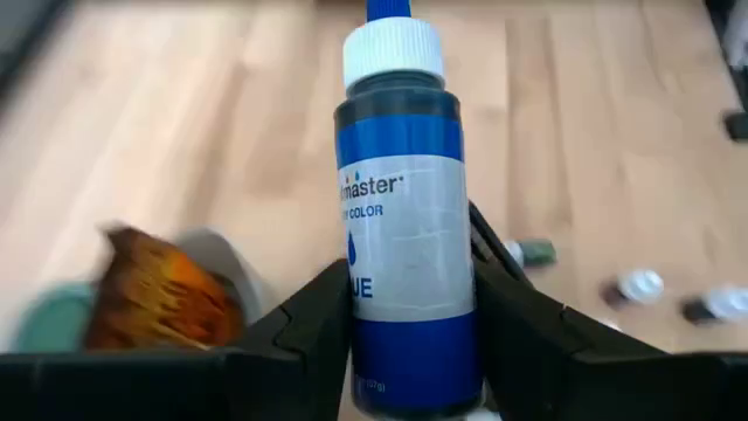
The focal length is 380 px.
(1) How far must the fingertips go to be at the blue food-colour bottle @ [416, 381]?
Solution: The distance separating the blue food-colour bottle @ [416, 381] from the fingertips is 1.3 inches.
